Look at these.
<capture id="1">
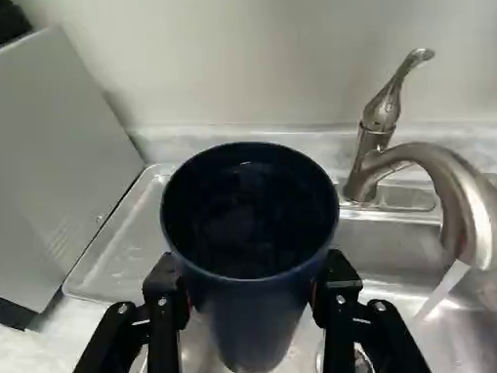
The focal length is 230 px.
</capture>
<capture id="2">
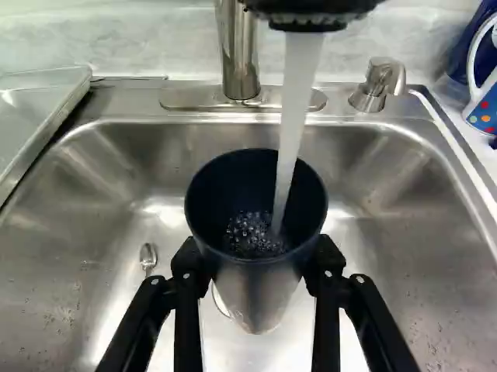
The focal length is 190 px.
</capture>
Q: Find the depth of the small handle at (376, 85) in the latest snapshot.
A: ~25 centimeters
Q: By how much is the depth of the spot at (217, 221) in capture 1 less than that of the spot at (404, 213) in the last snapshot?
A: 14 centimeters
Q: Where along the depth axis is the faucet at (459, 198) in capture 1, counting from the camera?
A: ~19 centimeters
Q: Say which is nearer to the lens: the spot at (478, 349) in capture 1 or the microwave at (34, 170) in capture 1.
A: The microwave at (34, 170) in capture 1
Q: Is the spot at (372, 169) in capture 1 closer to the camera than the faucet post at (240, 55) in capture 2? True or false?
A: False
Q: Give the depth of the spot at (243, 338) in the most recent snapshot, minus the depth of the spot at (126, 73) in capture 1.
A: -17 centimeters
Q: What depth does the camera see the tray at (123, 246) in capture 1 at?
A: ~44 centimeters
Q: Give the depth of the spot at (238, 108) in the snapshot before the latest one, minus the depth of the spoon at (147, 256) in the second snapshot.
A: 12 centimeters
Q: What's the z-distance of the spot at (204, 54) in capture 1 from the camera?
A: ~42 centimeters
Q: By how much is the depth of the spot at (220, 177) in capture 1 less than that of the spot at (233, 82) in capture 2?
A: 11 centimeters
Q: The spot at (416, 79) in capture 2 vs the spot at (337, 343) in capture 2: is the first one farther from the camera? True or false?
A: True
